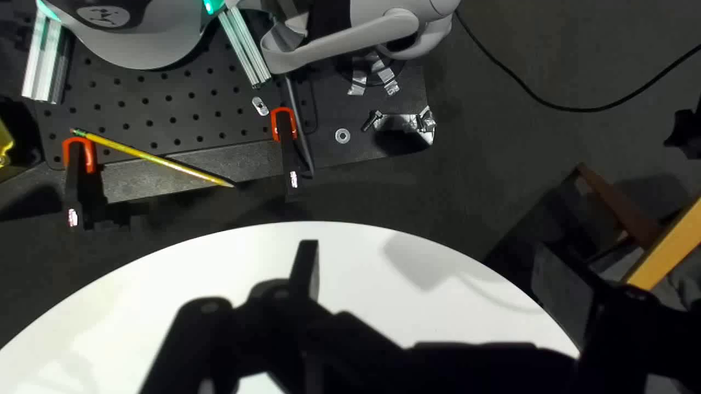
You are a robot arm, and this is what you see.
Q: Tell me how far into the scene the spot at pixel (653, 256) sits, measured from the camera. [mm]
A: It's roughly 805 millimeters from the lens.
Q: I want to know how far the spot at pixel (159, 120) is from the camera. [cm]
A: It's 47.5 centimeters away.
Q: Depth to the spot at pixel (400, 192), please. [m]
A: The spot at pixel (400, 192) sits about 1.265 meters away.
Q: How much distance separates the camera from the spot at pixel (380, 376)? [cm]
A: 7.8 centimeters from the camera.
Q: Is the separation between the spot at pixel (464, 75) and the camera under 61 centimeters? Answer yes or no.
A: No.
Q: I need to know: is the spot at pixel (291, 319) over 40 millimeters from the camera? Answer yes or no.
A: Yes.
